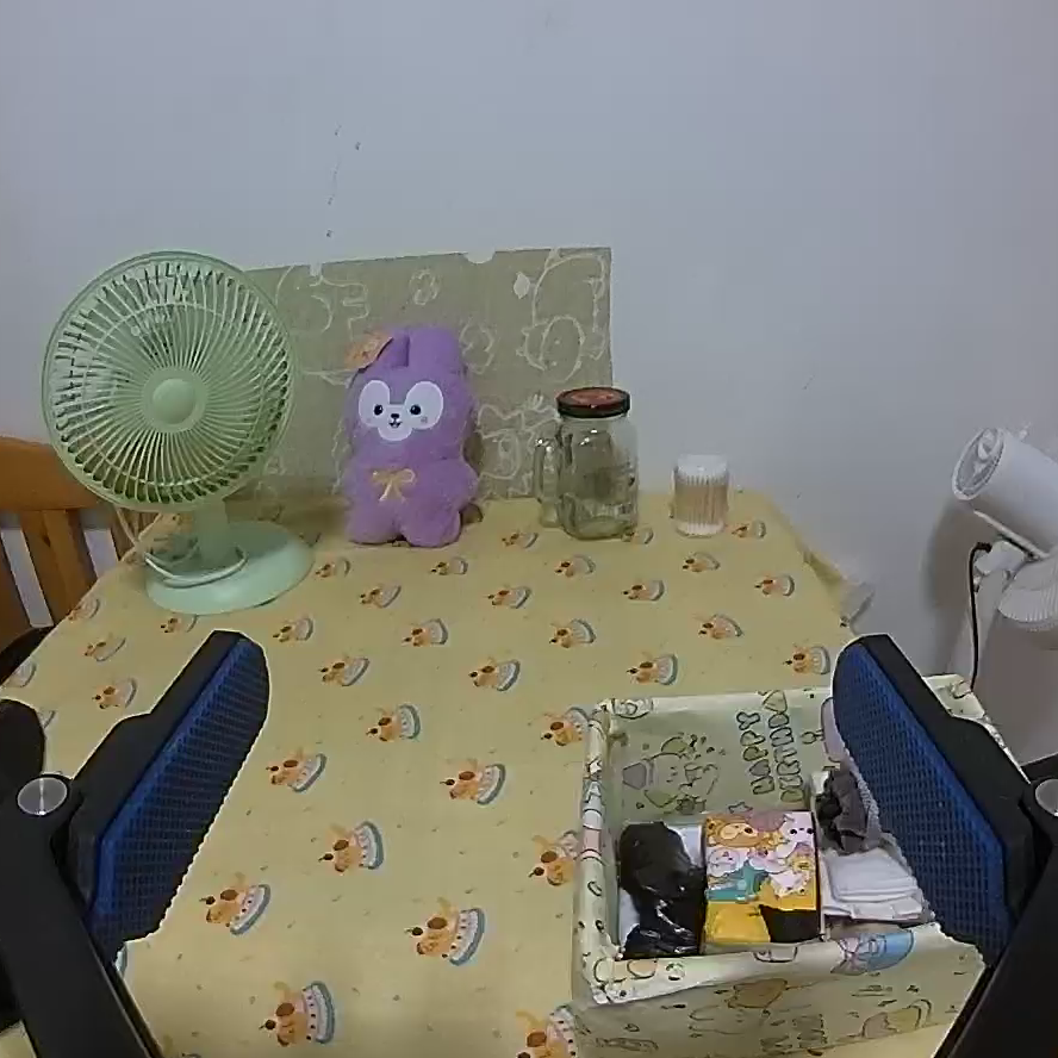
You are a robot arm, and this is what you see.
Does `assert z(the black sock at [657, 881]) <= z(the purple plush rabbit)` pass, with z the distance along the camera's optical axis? yes
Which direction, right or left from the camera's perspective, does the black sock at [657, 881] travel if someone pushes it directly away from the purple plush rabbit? right
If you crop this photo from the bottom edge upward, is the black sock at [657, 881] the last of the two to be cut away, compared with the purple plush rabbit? no
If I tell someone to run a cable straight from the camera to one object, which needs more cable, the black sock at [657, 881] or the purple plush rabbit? the purple plush rabbit
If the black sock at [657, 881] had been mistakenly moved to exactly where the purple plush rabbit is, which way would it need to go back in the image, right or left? right
